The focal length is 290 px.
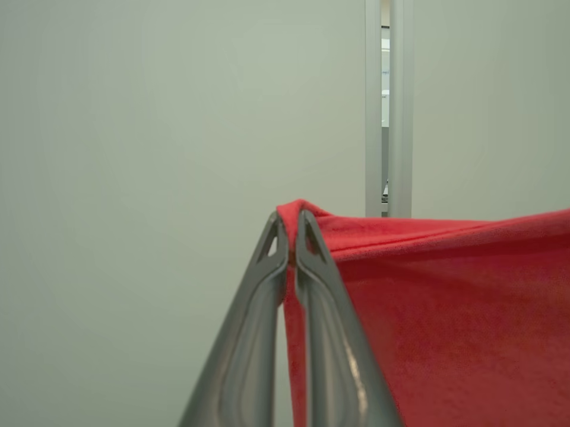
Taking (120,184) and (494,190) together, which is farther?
(494,190)

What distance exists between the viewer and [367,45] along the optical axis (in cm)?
44.9

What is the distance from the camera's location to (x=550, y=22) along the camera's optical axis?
1.495 ft

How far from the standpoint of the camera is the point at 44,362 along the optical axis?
459mm

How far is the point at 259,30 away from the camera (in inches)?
17.42

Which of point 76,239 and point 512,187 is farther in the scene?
point 512,187

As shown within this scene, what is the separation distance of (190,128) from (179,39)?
136 millimetres

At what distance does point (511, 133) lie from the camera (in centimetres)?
48.9

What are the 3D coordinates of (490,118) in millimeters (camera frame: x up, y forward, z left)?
(165, 486, -357)

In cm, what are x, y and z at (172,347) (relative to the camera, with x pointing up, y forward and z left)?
(-22.2, 47.8, 18.5)

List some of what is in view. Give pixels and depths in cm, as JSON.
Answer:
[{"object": "pale wall", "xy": [79, 148], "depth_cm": 42.9}]

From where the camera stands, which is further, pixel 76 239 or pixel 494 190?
pixel 494 190

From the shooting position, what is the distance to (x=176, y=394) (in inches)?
19.22

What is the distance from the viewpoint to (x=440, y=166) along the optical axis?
48.8 cm

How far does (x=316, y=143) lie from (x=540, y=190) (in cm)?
41.8

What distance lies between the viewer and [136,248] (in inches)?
17.94

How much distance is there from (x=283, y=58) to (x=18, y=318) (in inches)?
23.75

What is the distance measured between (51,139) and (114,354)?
358mm
